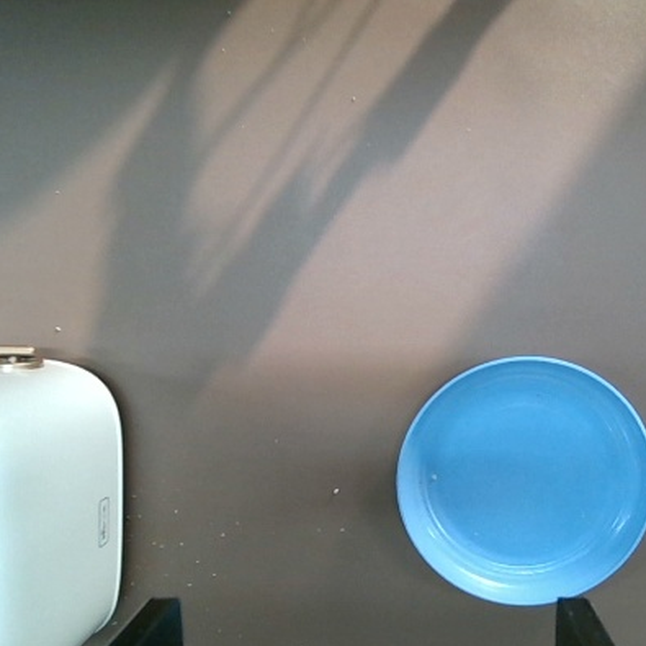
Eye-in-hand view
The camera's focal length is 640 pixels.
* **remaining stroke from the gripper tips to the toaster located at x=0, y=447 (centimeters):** 20.8
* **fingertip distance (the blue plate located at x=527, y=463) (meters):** 0.356
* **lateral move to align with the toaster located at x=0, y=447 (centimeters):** left: 23.2
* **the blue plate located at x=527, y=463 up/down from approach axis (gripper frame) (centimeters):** down: 4.1
